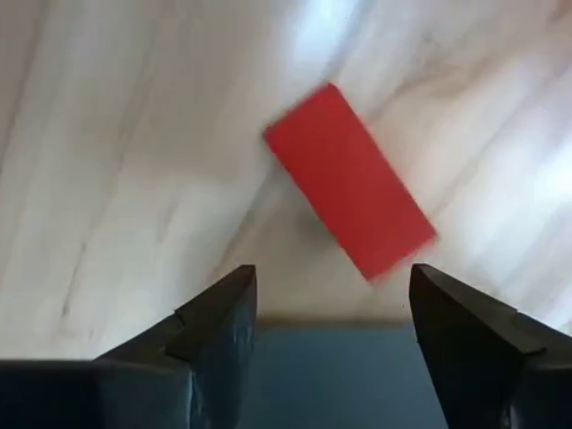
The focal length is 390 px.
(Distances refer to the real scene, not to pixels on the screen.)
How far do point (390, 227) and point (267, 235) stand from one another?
0.05 meters

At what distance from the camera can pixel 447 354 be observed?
0.271ft

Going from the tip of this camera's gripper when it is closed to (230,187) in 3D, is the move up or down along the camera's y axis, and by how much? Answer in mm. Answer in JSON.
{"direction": "up", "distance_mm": 29}

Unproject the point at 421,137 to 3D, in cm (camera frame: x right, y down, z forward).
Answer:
(5.0, -2.8, 14.0)

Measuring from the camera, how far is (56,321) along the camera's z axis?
14.5cm

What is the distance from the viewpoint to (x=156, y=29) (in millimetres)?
109

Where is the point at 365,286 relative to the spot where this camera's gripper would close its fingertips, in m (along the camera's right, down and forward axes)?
(0.022, 0.012, 0.059)

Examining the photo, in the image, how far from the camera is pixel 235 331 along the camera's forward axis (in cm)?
8.2

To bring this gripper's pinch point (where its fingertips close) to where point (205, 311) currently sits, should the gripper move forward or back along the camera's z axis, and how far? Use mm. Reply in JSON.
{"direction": "back", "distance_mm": 32}

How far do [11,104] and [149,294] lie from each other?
77 mm

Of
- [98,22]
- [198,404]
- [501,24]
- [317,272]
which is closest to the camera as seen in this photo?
[198,404]

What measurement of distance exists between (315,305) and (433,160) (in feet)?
0.25

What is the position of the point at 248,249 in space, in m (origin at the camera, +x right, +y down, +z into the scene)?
(-0.014, 0.013, 0.148)

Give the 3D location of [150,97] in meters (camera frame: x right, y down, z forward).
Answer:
(-0.041, -0.035, 0.116)

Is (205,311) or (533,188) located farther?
(533,188)

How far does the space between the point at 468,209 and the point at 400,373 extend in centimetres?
7.2

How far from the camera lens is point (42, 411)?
0.04 meters

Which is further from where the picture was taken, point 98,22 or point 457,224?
point 457,224

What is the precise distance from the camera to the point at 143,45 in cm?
11.0

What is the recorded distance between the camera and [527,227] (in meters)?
0.17

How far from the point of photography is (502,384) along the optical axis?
64 millimetres

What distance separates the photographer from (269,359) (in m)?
0.14

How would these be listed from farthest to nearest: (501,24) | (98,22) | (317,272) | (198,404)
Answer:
(317,272) → (501,24) → (98,22) → (198,404)

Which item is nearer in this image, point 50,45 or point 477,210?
point 50,45

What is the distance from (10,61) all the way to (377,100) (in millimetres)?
109

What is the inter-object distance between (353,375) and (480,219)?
86mm

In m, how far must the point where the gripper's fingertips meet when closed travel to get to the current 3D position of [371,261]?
0.04
